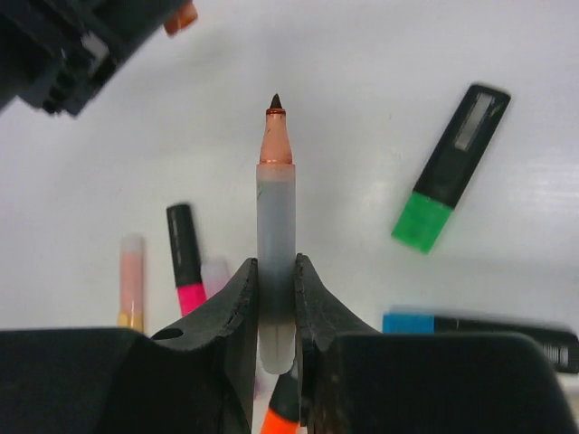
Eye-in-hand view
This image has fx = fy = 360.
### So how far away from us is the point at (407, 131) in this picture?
I'd say 23.6 cm.

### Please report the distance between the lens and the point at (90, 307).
About 39.3 cm.

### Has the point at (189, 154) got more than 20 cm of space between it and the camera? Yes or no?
yes

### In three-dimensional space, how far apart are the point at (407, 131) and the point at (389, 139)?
Just about 1.3 cm.

